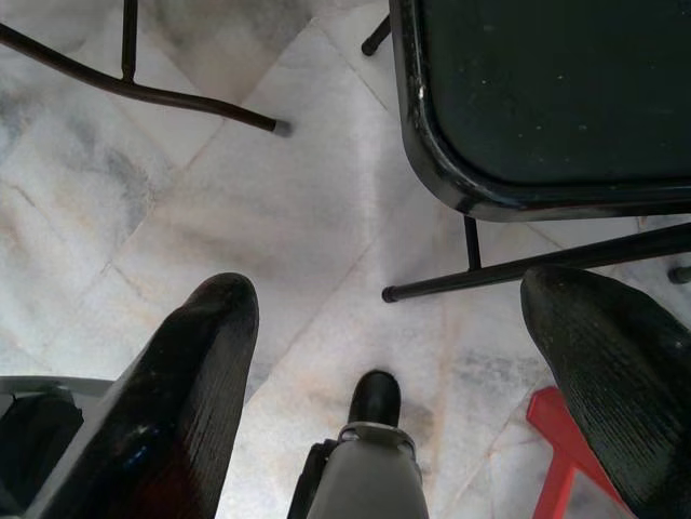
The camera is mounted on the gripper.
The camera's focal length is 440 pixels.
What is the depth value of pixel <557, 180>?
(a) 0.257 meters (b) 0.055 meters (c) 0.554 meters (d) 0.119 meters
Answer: (a) 0.257 meters
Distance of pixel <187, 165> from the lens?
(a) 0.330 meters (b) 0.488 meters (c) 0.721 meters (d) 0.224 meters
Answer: (c) 0.721 meters
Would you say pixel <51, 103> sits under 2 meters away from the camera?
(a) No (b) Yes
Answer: (b) Yes
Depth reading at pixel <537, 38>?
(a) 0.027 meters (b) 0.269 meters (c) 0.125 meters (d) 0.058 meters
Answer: (b) 0.269 meters
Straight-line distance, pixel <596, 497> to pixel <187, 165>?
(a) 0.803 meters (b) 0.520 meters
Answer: (a) 0.803 meters
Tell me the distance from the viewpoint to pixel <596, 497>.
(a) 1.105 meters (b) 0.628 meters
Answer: (b) 0.628 meters
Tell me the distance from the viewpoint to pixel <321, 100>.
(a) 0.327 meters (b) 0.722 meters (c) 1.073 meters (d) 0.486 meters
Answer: (b) 0.722 meters
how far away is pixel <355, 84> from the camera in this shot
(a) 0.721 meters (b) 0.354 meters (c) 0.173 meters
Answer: (a) 0.721 meters
